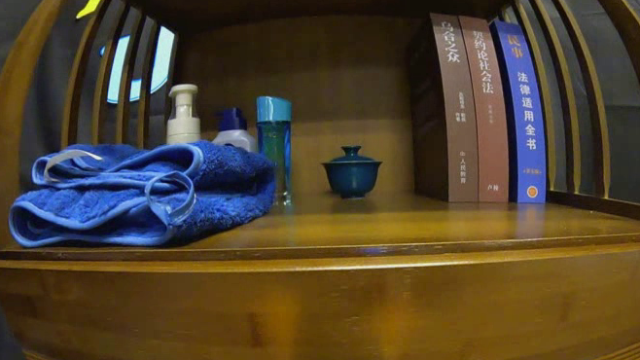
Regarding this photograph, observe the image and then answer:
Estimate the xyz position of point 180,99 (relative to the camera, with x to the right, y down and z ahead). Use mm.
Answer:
(-173, -124, 364)

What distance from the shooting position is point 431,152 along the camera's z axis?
0.37 meters

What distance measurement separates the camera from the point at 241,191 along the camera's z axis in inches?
9.89

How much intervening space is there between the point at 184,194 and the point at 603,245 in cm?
23.0

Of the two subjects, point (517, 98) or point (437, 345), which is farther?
point (517, 98)

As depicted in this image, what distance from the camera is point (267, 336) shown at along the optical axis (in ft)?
0.37

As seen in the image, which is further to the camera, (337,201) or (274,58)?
(274,58)

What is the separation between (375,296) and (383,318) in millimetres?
11

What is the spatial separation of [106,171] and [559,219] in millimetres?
316

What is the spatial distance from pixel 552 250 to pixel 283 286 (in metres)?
0.12

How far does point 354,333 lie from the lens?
0.361ft

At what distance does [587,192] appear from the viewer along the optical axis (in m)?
0.24

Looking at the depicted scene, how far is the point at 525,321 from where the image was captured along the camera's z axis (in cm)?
10.5

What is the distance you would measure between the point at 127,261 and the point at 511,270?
0.18 m

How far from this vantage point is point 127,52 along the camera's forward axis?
33.7 cm

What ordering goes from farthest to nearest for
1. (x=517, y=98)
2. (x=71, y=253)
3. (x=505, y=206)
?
(x=517, y=98), (x=505, y=206), (x=71, y=253)

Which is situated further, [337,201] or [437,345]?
[337,201]

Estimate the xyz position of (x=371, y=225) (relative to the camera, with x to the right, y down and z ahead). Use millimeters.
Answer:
(29, 29, 180)

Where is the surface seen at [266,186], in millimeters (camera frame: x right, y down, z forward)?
(-50, 6, 298)

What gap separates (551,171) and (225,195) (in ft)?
1.12

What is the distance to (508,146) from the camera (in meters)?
0.31

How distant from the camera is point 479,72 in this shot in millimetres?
306

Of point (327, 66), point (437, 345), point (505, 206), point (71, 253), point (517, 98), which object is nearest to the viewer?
point (437, 345)
